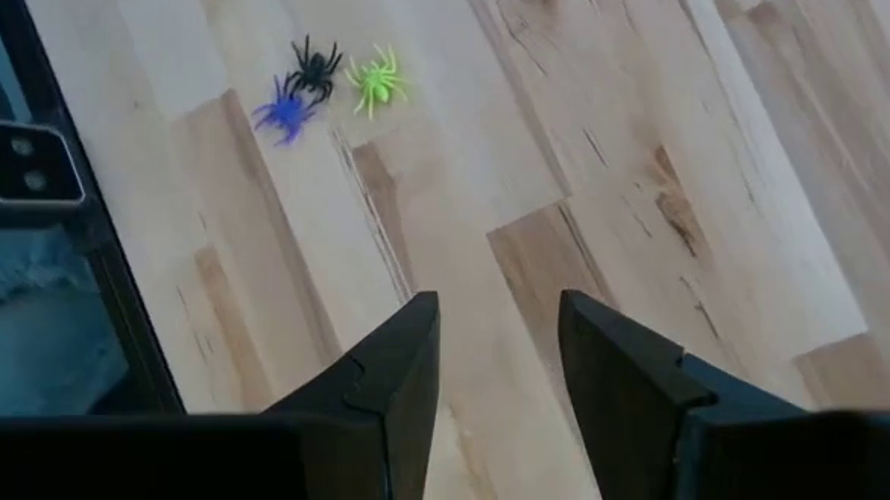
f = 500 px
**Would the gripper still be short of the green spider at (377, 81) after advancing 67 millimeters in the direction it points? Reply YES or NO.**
YES.

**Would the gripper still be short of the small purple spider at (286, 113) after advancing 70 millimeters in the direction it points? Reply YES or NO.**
YES.

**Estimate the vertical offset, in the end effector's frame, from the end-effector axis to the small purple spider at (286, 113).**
Up 22 millimeters.

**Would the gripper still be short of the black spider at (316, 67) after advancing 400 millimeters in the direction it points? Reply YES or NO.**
NO.

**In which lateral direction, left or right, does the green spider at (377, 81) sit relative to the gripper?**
Left.

